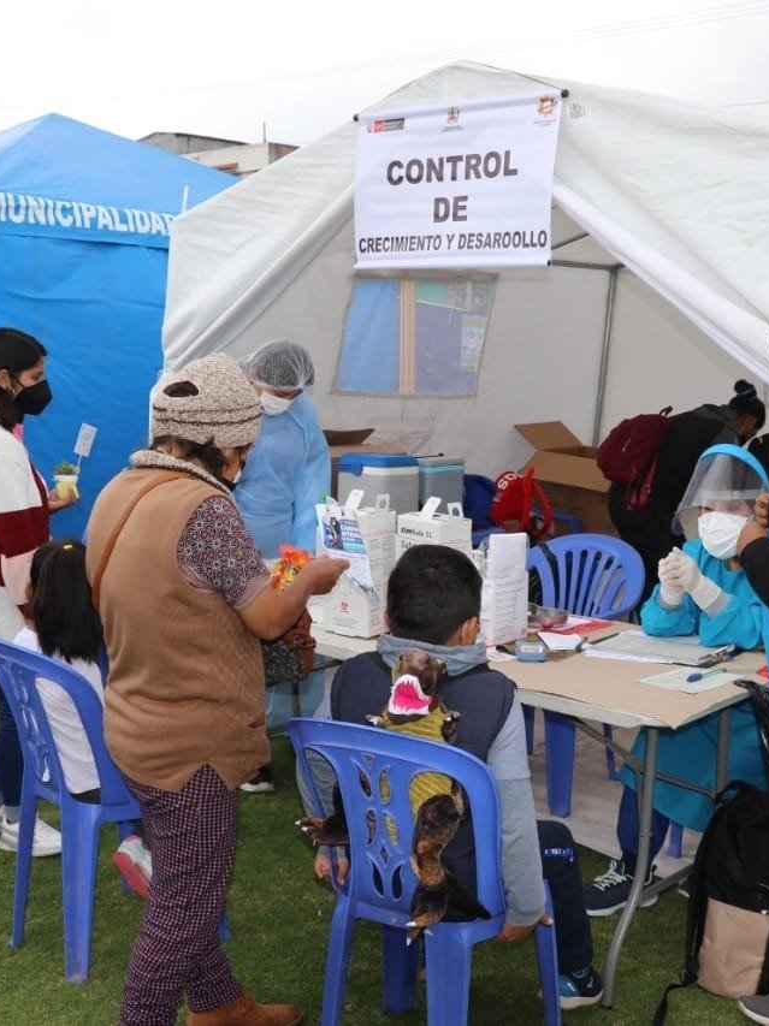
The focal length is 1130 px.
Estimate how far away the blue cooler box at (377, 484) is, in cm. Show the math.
Edges: (337, 485), (420, 485)
Actual size ~ 33.4 cm
Size in pixels = 420 - 337 = 83 px
Distance = focal length * actual size / size in pixels = 1130 * 33.4 / 83 = 454.7 cm
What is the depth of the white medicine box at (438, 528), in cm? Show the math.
Edges: (396, 528), (472, 529)
Actual size ~ 22.2 cm
Size in pixels = sqrt((472 - 396)**2 + (529 - 528)**2) = 76 px
Distance = focal length * actual size / size in pixels = 1130 * 22.2 / 76 = 330.1 cm
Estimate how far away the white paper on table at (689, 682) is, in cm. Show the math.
Edges: (642, 679), (732, 682)
Actual size ~ 24.1 cm
Size in pixels = sqrt((732 - 642)**2 + (682 - 679)**2) = 90 px
Distance = focal length * actual size / size in pixels = 1130 * 24.1 / 90 = 302.6 cm
